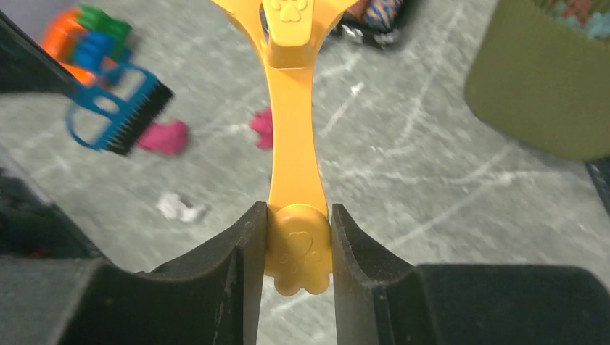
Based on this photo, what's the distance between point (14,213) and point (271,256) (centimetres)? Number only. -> 49.7
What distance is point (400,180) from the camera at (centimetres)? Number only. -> 42.2
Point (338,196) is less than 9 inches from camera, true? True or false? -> False.
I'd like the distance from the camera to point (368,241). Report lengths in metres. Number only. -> 0.097
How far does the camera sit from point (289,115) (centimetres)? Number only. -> 14.2
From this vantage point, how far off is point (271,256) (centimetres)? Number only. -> 14.3
